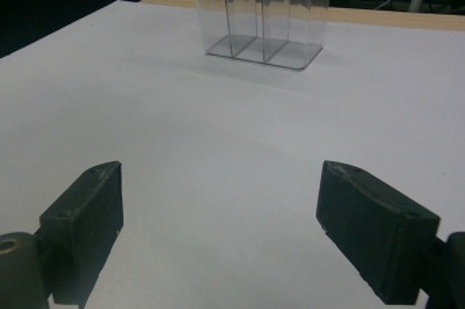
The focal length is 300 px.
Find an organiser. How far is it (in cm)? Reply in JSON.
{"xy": [266, 33], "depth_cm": 29.1}
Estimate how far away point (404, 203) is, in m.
0.070
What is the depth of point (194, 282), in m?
0.169
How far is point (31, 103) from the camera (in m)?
0.350
